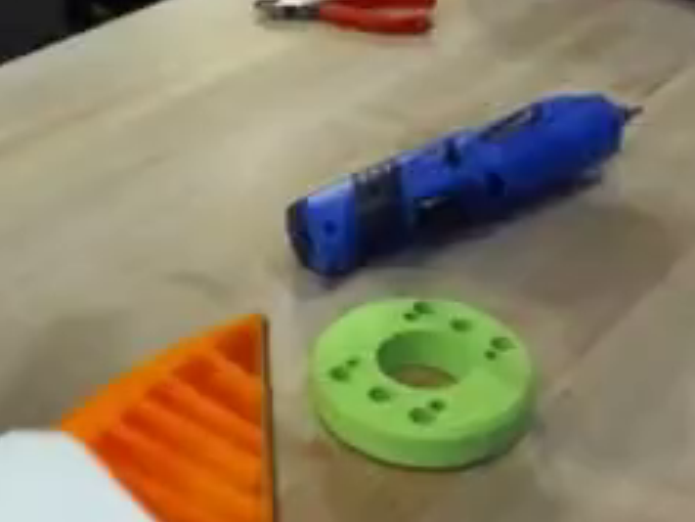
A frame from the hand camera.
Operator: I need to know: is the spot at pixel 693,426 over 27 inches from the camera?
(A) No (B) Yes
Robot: A
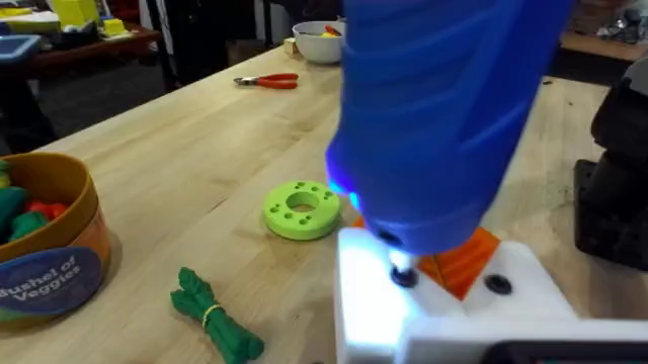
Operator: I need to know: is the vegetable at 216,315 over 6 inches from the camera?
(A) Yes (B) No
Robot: A
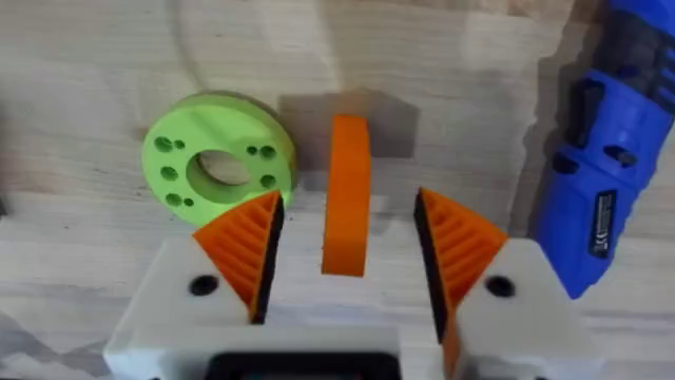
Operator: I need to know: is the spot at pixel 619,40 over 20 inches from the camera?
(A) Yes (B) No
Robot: B
